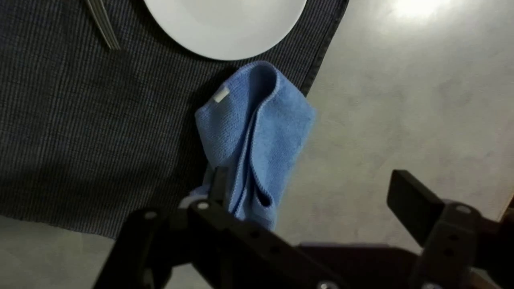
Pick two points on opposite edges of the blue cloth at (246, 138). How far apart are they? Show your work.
Actual size ≈ 9.8 cm
Opposite edges: (196, 119), (297, 157)
Apparent size = √((297 - 196)² + (157 - 119)²) = 108 px
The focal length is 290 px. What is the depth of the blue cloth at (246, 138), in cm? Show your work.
Depth = focal length · actual size / apparent size = 290 · 9.8 / 108 = 26.3 cm
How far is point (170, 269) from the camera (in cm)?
11.5
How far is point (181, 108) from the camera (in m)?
0.265
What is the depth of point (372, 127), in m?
0.318
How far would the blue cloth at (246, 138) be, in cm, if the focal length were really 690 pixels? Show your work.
Depth = focal length · actual size / apparent size = 690 · 9.8 / 108 = 62.6 cm
